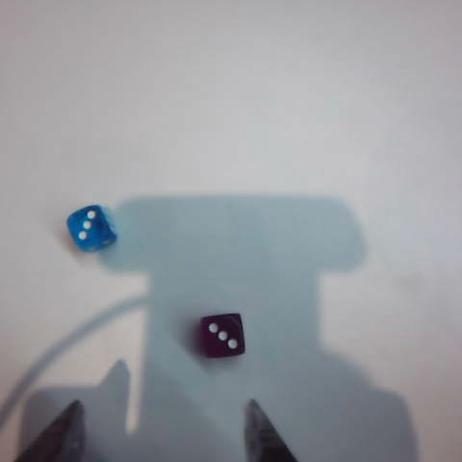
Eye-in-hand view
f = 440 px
How far in front of the end effector tip, along its axis, is the blue die?
[1] 3cm [2] 5cm
[2]
Camera view: the blue die left or right of the gripper?
[1] left [2] right
[1]
Teleop check — nudging the hand 4cm forward, would it still be short of the purple dice located at (x=222, y=339)?
[1] Yes [2] No
[2]
Would you say the purple dice located at (x=222, y=339) is left or right of the gripper?
[1] right [2] left
[1]
